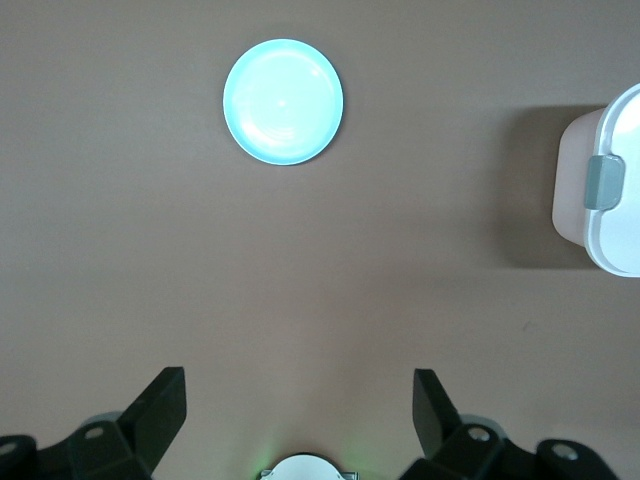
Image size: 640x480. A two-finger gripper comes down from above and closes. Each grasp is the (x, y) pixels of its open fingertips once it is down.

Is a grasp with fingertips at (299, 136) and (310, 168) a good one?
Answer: Yes

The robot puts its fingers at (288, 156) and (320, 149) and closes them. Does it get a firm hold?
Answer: No

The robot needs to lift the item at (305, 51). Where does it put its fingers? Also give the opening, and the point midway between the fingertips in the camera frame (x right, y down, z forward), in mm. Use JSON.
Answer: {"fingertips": [[222, 124], [258, 108]], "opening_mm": 64, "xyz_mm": [-131, -203, 613]}

